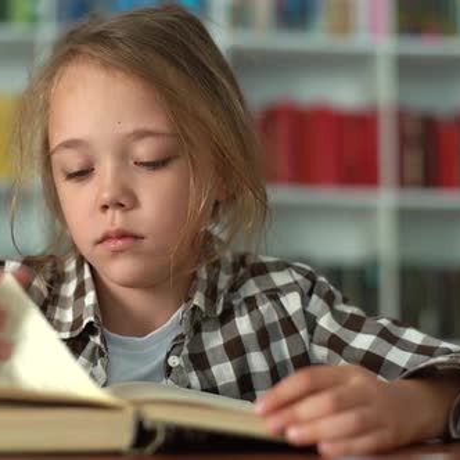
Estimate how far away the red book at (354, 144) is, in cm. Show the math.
Edge pixels: (352, 113), (352, 185)
Actual size ≈ 22.8 cm
Size in the image = 185 - 113 = 72 px
Focal length ≈ 930 px
Depth = focal length × actual size / size in the image = 930 × 22.8 / 72 = 294.5 cm
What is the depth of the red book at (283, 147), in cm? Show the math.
Edge pixels: (281, 103), (280, 182)
Actual size ≈ 25.1 cm
Size in the image = √((281 - 280)² + (182 - 103)²) = 79 px
Depth = focal length × actual size / size in the image = 930 × 25.1 / 79 = 295.5 cm
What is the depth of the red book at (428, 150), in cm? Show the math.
Edge pixels: (429, 115), (431, 186)
Actual size ≈ 22.7 cm
Size in the image = √((431 - 429)² + (186 - 115)²) = 71 px
Depth = focal length × actual size / size in the image = 930 × 22.7 / 71 = 297.3 cm
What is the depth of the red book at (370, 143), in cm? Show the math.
Edge pixels: (369, 111), (369, 185)
Actual size ≈ 23.4 cm
Size in the image = 185 - 111 = 74 px
Depth = focal length × actual size / size in the image = 930 × 23.4 / 74 = 294.1 cm
